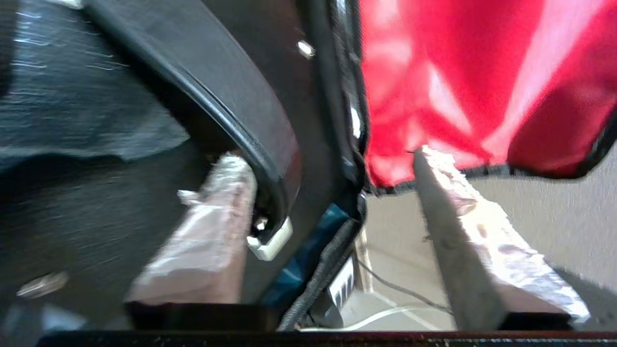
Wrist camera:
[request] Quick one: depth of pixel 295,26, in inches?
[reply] 6.9 in
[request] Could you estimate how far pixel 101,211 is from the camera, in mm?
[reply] 110 mm
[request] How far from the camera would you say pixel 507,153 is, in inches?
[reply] 10.0 in
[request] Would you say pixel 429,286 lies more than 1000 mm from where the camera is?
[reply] no
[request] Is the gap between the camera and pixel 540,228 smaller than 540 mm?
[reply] yes
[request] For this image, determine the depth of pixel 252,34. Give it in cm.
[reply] 15.7 cm
